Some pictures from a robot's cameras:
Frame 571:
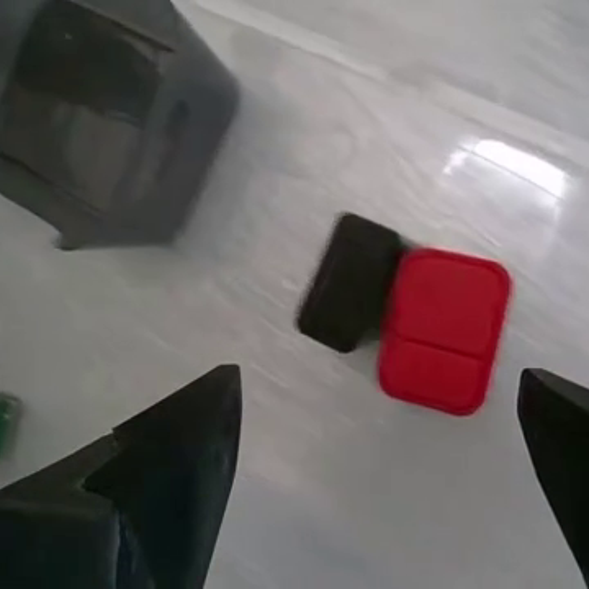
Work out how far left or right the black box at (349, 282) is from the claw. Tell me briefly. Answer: From here, 0.5 cm left.
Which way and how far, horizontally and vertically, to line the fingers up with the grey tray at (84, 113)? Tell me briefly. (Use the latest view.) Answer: Just 18.5 cm left and 4.7 cm up.
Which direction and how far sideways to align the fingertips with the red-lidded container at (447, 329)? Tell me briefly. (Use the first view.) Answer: Roughly 3.5 cm right for the red-lidded container at (447, 329).
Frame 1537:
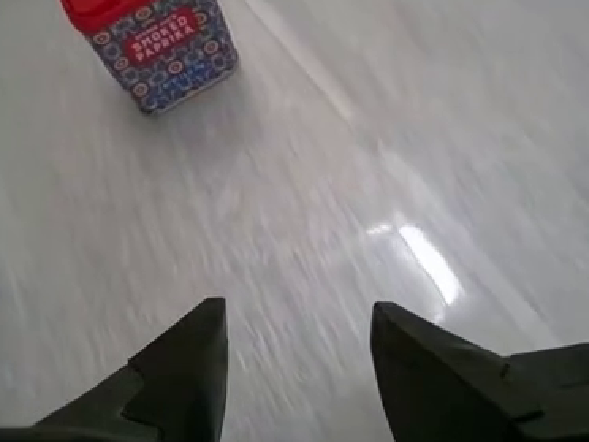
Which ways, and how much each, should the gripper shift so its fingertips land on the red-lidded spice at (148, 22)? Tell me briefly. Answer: To get to the red-lidded spice at (148, 22): 6.1 cm left, 6.4 cm up and 16.6 cm forward.
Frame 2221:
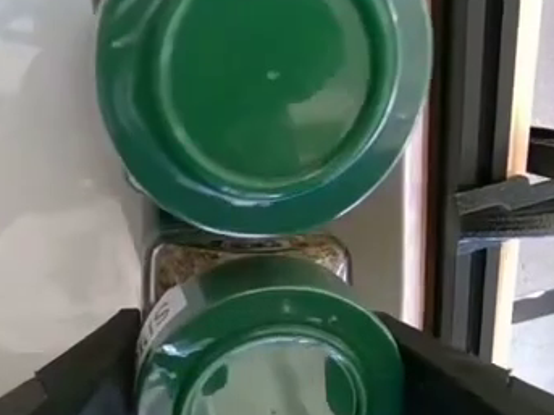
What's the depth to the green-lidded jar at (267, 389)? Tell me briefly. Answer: It's roughly 8.3 cm from the lens.
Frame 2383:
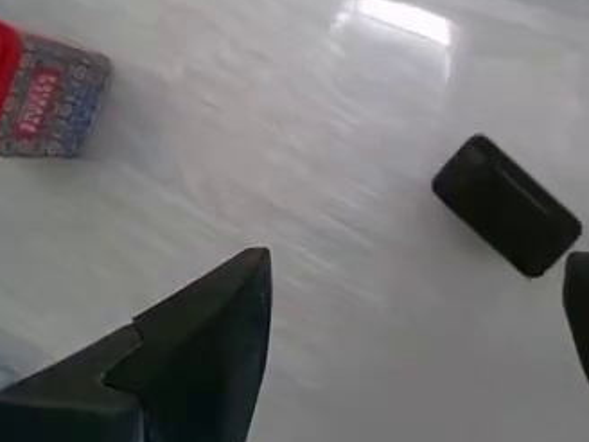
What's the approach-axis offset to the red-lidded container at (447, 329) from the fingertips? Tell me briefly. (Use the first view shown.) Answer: Looks like 10.7 cm.
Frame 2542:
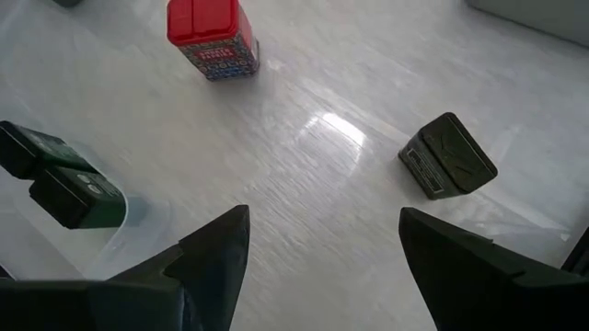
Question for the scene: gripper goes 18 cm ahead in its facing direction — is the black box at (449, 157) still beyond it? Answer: No
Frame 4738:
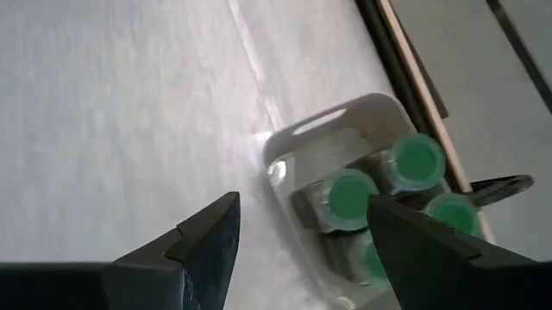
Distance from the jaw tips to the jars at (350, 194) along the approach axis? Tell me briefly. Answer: 9.8 cm from the fingertips.
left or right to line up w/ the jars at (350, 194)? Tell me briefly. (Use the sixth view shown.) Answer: The jars at (350, 194)? right.
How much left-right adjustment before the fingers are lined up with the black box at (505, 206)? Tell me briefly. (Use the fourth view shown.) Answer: Probably 4.3 cm right.
